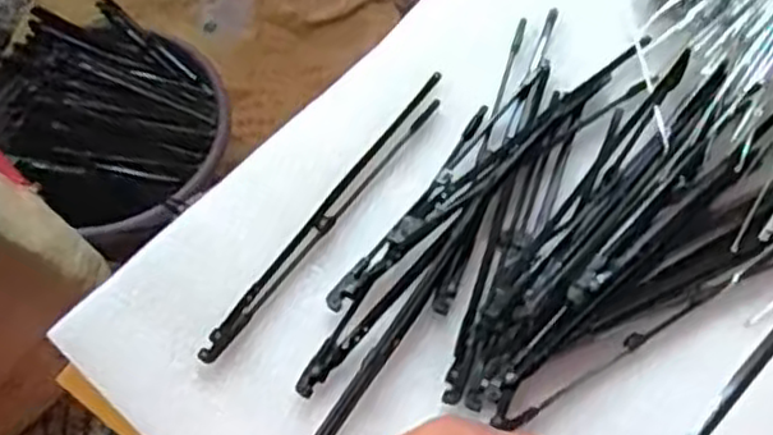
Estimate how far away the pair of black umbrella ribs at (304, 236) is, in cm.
40.6
